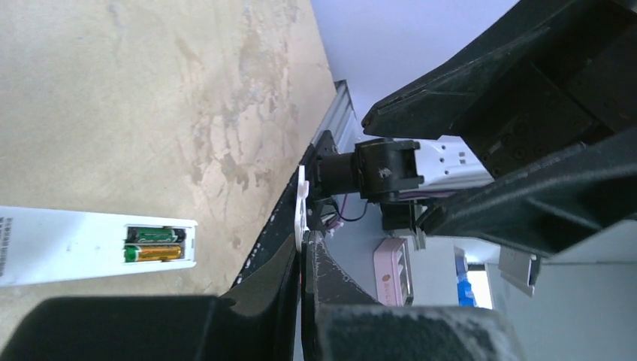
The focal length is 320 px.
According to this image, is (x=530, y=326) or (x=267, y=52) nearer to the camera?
(x=267, y=52)

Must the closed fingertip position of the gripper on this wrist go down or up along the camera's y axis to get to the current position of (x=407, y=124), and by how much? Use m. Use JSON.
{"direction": "up", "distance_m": 0.051}

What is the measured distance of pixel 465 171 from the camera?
44.5 cm

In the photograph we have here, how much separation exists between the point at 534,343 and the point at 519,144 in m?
3.048

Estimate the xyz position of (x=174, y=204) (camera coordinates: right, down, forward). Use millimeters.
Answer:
(-117, 17, 253)

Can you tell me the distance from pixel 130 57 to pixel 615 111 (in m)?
0.284

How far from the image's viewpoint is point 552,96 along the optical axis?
15.0cm

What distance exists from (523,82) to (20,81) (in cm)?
25.7

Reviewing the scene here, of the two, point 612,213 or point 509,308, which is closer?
point 612,213

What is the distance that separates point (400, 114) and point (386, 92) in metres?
0.612

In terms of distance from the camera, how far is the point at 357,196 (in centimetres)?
71.9

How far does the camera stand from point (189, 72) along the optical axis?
28.3 centimetres

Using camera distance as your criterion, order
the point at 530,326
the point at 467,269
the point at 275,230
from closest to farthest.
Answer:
the point at 275,230
the point at 530,326
the point at 467,269

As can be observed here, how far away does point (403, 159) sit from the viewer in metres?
0.436

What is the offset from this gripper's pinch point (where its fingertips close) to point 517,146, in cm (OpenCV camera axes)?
(10.6, -4.3, 1.4)

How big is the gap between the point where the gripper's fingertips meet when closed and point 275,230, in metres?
0.246

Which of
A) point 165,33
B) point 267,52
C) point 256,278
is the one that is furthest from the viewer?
point 267,52

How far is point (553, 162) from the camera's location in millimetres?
109

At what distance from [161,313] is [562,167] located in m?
0.125

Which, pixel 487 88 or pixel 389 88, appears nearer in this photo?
pixel 487 88

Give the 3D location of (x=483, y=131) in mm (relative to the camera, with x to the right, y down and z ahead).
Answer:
(87, -28, 174)

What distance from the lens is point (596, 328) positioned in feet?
7.989

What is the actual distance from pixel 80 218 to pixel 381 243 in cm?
76.3

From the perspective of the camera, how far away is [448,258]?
9.322 ft

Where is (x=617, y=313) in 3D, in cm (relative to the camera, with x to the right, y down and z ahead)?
(227.2, 101.0, 247.5)

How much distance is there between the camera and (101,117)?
205 mm

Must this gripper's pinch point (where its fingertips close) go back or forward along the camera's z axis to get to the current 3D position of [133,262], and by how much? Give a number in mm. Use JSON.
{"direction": "forward", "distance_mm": 46}
